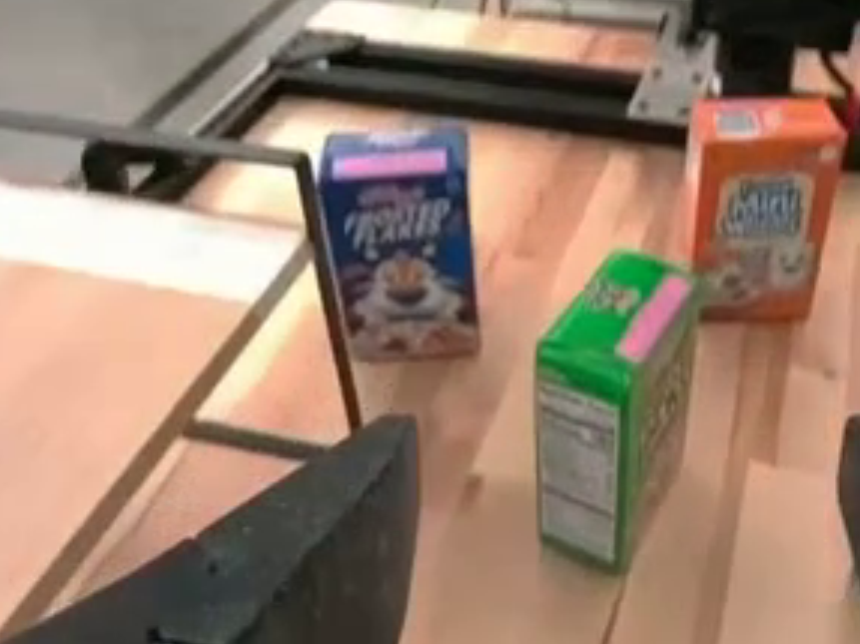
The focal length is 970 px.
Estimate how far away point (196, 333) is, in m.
0.340
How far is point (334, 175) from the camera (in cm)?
46.4
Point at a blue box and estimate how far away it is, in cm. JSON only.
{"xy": [394, 184], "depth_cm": 46.8}
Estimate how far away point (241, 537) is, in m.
0.075
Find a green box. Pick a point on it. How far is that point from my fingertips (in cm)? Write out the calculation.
Where the fingertips would meet: at (634, 457), depth ≈ 11.0 cm
Green box: at (618, 339), depth ≈ 37.0 cm
Ahead = object depth − fingertip depth = 37.0 − 11.0 = 26.0 cm
Right of the fingertips ≈ 1.8 cm
Down from the fingertips ≈ 0.1 cm
Distance = √(ahead² + right² + down²) = √(26.0² + 1.8² + 0.1²) = 26.1 cm
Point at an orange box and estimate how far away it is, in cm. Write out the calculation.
Position in the image: (765, 142)
Edge pixels: (687, 209), (831, 209)
Size in pixels = 831 − 687 = 144 px
Physical size ≈ 7.7 cm
Distance from the camera = focal length × physical size ÷ size in pixels = 970 × 7.7 ÷ 144 = 51.9 cm
